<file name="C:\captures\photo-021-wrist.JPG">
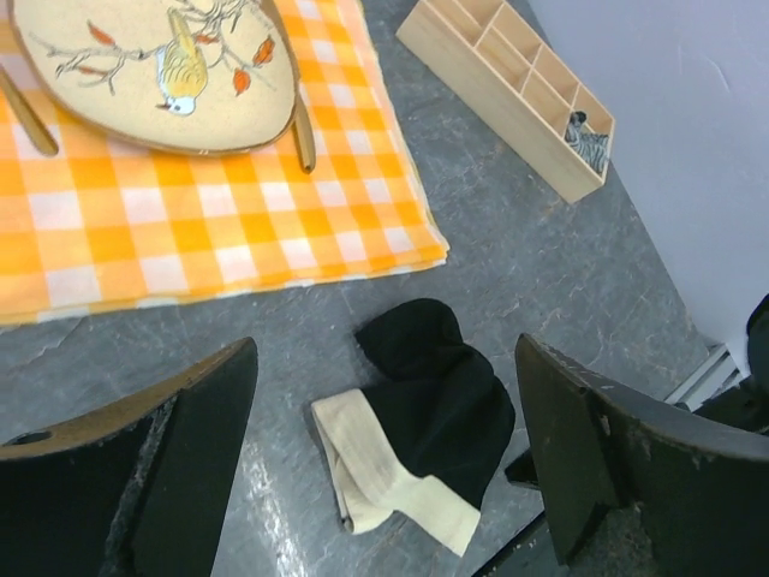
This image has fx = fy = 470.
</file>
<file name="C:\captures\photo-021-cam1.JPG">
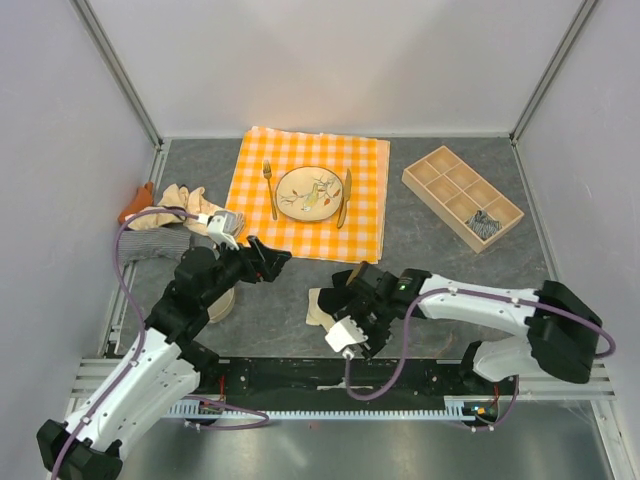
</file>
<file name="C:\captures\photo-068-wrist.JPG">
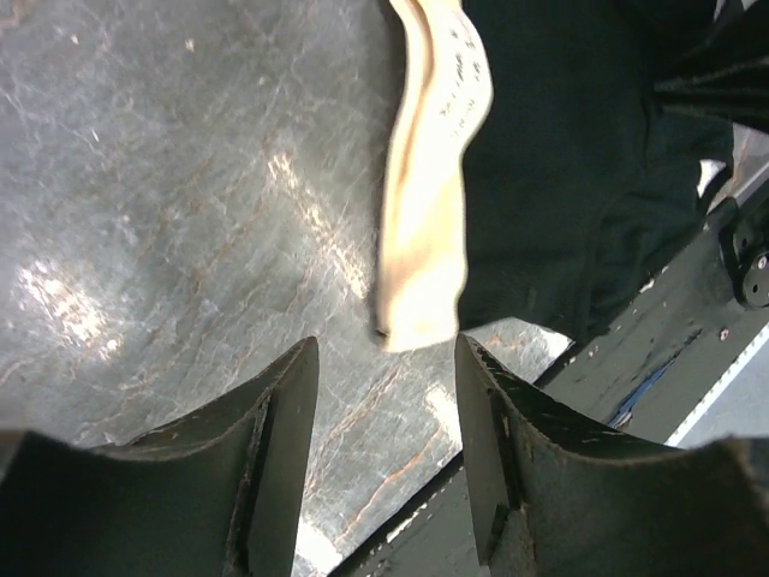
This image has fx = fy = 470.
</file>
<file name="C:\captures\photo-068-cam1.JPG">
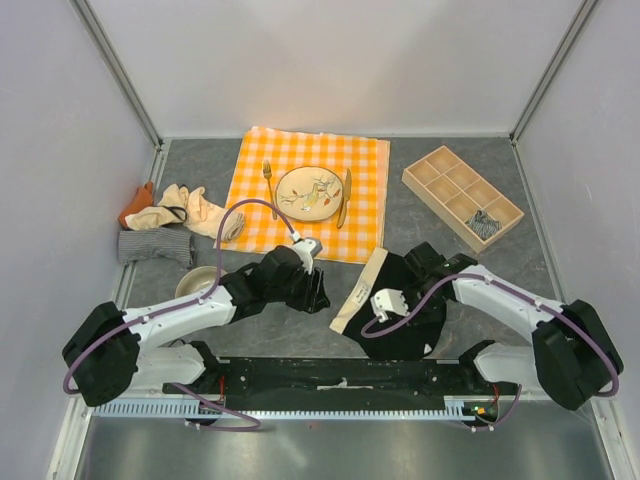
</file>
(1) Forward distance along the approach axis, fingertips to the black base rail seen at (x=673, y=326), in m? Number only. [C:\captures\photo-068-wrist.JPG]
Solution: 0.097
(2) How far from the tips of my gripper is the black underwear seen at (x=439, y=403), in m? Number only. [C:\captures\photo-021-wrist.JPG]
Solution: 0.225
